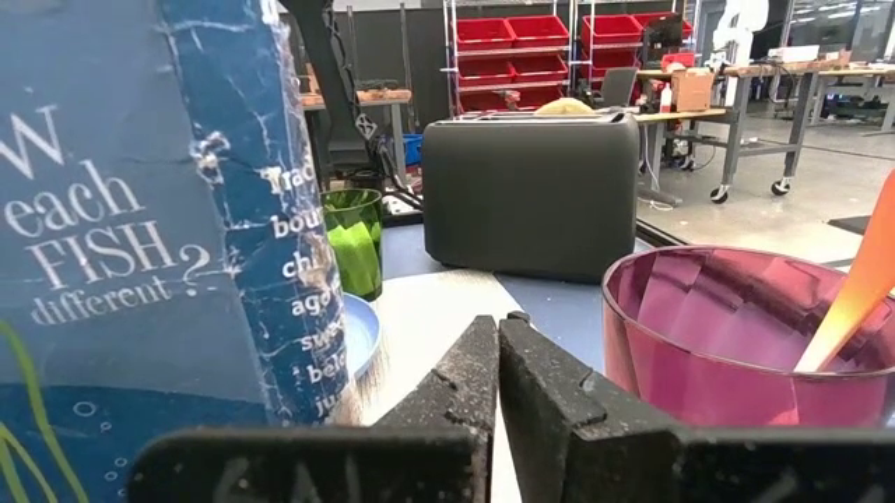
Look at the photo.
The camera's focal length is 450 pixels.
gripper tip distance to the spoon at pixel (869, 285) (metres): 0.15
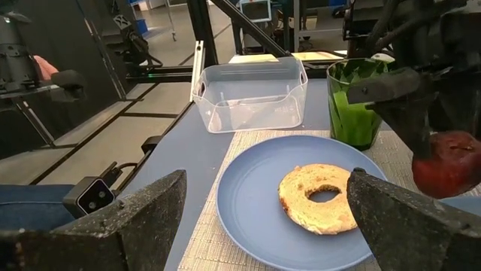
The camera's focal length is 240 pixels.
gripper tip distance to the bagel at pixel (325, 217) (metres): 0.17
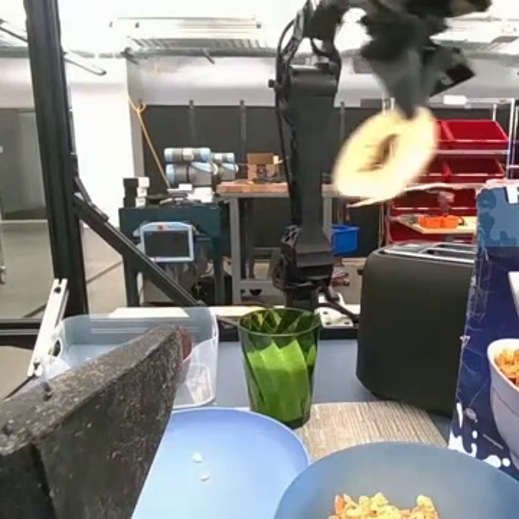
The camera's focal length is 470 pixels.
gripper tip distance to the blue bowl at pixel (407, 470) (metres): 0.29
